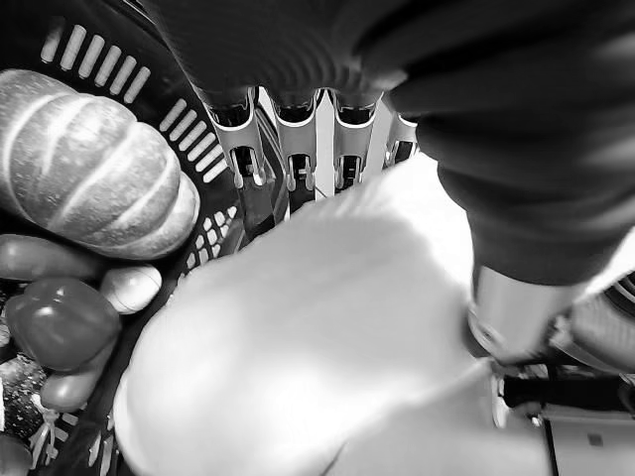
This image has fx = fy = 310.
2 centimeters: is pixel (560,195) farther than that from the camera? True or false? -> true
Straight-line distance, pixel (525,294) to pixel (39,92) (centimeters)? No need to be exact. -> approx 37 centimeters
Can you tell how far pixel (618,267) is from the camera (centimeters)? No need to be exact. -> Roughly 11 centimeters from the viewpoint.
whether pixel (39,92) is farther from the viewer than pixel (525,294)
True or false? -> true
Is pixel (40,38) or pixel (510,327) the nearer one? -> The nearer one is pixel (510,327).
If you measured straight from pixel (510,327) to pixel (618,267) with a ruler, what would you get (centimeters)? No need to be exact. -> roughly 5 centimeters
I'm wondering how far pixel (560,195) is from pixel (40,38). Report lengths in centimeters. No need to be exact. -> Straight line: 42 centimeters.
